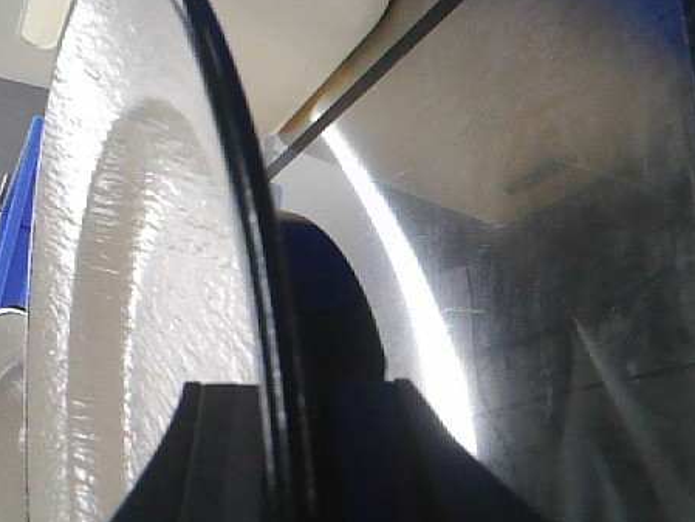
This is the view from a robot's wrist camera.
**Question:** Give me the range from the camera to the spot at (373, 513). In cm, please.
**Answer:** ~8.6 cm

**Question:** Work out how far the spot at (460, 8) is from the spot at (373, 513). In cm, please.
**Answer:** ~37.8 cm

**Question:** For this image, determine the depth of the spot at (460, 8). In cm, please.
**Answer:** ~42.1 cm

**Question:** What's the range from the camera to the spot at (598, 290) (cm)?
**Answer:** ~28.4 cm

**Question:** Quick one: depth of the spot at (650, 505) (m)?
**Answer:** ~0.247 m

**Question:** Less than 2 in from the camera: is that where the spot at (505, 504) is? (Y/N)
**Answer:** N

